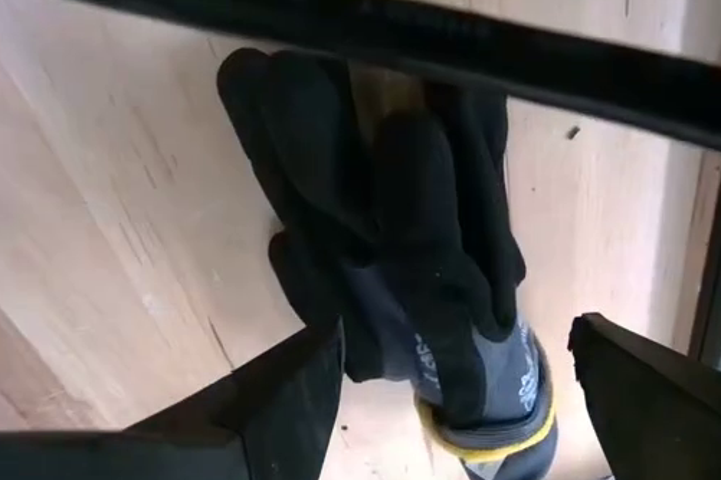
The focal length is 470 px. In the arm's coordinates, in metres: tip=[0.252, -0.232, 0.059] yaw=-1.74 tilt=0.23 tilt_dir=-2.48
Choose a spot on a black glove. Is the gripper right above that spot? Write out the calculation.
Black glove: pixel (410, 266)
Where the gripper would land: (448, 294)
Error right in the image ≈ -0.009 m
Error up in the image ≈ 0.007 m
Image right, in the arm's axes = (cos(yaw), sin(yaw)) = (cos(-1.74), sin(-1.74)) = (-0.168, -0.986)
Image up, in the arm's axes = (-sin(yaw), cos(yaw)) = (0.986, -0.168)
Move = error right × image right + error up × image up = -0.009 × (-0.168, -0.986) + 0.007 × (0.986, -0.168) = (0.008, 0.008) m
Goal = tip + move = (0.252, -0.232) + (0.008, 0.008) = (0.260, -0.224) m
Distance to move = √(0.008² + 0.008²) = 0.011 m
Lined up (within 0.02 m)? 0.011 < 0.02, so yes
